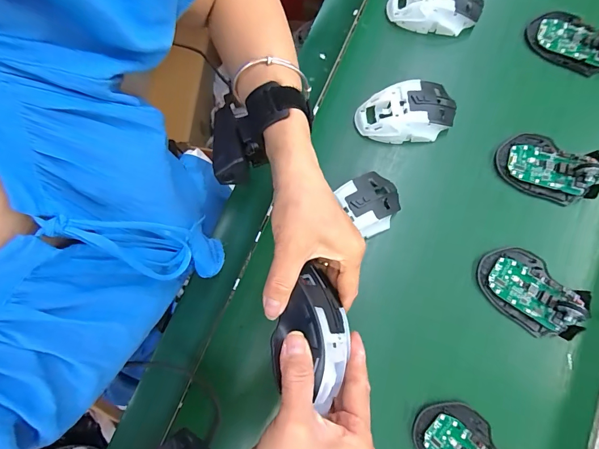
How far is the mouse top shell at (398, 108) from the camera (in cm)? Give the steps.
Edges: (354, 115), (455, 108)
Real size ≈ 12.3 cm
Size in pixels = sqrt((455 - 354)^2 + (115 - 108)^2) = 101 px
Focal length ≈ 340 px
Depth = focal length * real size / size in pixels = 340 * 12.3 / 101 = 41.4 cm
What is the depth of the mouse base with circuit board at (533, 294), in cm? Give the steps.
Edges: (480, 258), (585, 329)
Real size ≈ 13.8 cm
Size in pixels = sqrt((585 - 480)^2 + (329 - 258)^2) = 127 px
Depth = focal length * real size / size in pixels = 340 * 13.8 / 127 = 36.9 cm
